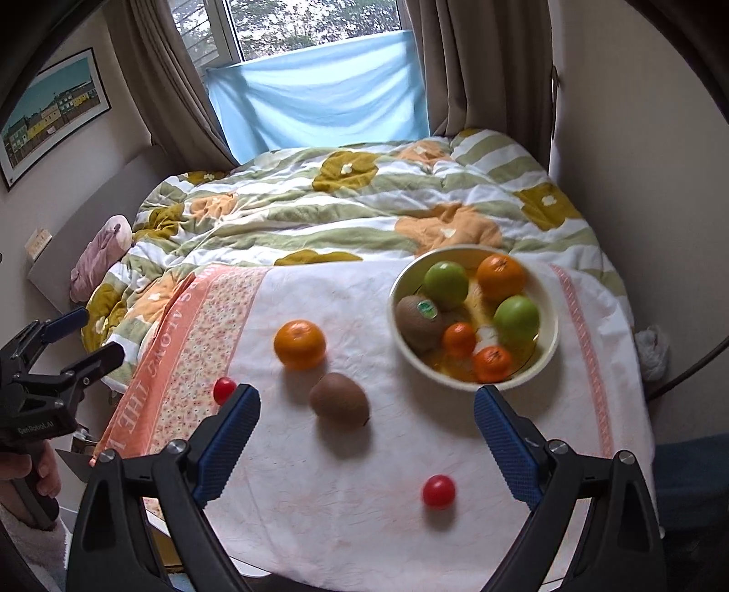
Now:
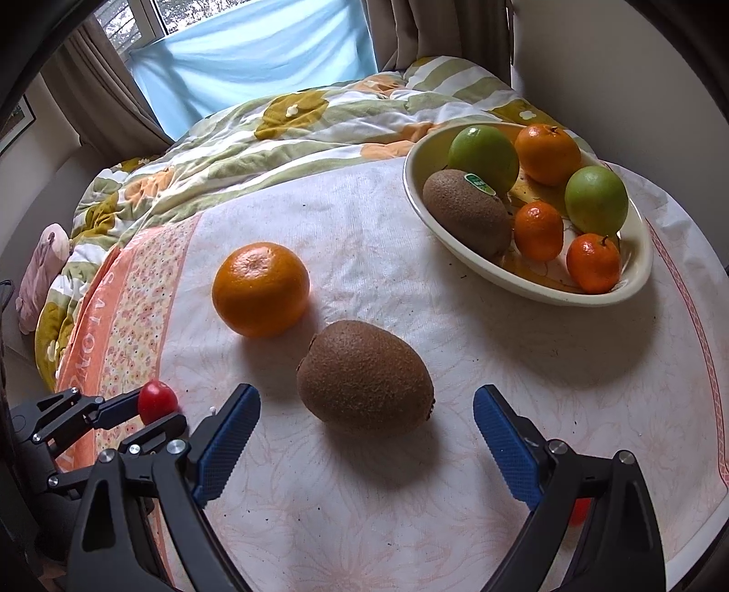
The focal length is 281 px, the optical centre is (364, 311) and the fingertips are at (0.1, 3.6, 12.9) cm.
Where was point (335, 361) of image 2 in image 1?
[328, 392]
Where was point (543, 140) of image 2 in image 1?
[490, 273]
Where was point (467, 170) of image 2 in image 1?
[428, 296]
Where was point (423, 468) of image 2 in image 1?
[359, 451]
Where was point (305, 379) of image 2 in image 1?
[312, 396]
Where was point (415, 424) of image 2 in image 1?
[357, 425]
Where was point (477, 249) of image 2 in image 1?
[415, 348]
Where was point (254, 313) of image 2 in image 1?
[294, 357]
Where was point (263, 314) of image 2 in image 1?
[298, 359]
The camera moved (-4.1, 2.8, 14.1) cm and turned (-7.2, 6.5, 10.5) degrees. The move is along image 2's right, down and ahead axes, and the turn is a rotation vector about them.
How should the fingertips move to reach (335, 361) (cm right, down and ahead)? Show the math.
Match in image 1: (328, 392)
Lens distortion: too large to triangulate
Depth ≈ 11.1 cm
Right of the camera = (x - centre x) × depth / focal length = (335 - 364) × 11.1 / 281 = -1.1 cm
Down from the camera = (y - centre y) × depth / focal length = (361 - 311) × 11.1 / 281 = 2.0 cm
Offset = (right, down, depth) - fingertips = (-1.1, 2.0, 11.1) - (0.1, 3.6, 12.9) = (-1.2, -1.6, -1.8) cm
Between the fingers? no
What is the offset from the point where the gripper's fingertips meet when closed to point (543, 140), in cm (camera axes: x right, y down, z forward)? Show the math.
Match in image 1: (490, 273)
Lens distortion: too large to triangulate
Depth ≈ 15.1 cm
Right of the camera ≈ 13.6 cm
Down from the camera ≈ -13.1 cm
Offset = (right, down, depth) - fingertips = (13.6, -13.1, 15.1) - (0.1, 3.6, 12.9) = (13.5, -16.7, 2.2) cm
Between the fingers? no
